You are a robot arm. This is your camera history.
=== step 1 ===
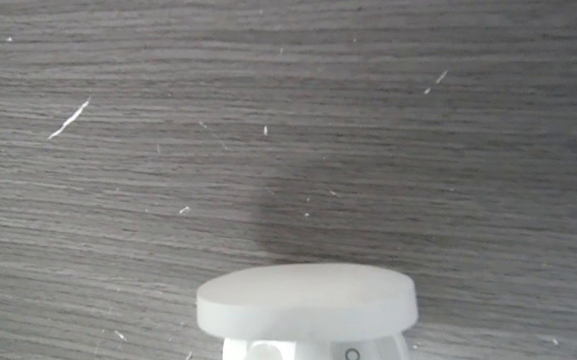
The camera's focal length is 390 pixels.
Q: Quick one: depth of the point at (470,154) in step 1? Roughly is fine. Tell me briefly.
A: The camera is 13 cm from the point at (470,154) in step 1.
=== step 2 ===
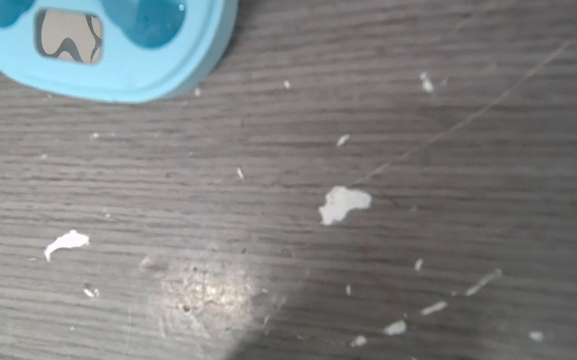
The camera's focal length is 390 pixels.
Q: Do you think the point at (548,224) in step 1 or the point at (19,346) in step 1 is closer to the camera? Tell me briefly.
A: The point at (548,224) in step 1, I think.
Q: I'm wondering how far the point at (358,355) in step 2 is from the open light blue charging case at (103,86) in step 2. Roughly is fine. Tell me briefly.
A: Looks like 8 cm.
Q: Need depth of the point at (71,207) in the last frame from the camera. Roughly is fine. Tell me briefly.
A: Approximately 10 cm.
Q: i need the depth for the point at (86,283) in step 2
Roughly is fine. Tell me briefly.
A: Close to 10 cm.
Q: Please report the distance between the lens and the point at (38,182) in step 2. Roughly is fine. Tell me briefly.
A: It's about 10 cm away.
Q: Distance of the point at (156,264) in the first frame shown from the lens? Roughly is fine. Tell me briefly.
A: Its depth is about 15 cm.
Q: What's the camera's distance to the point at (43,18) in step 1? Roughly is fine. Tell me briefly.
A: Approximately 15 cm.
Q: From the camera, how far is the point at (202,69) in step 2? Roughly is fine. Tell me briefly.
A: That's 7 cm.
